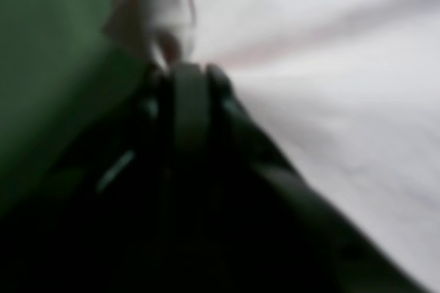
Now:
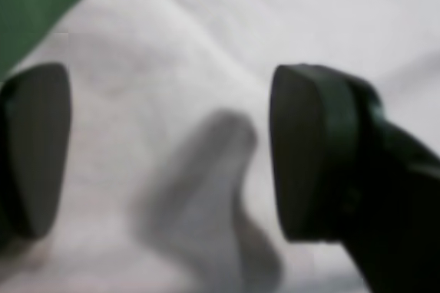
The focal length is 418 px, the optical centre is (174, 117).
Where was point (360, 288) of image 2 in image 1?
hidden
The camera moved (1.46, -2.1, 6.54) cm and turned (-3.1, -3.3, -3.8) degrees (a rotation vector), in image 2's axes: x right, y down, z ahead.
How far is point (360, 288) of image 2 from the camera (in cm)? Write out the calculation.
Match in image 1: hidden, so can't triangulate
Estimated depth ≈ 14.1 cm
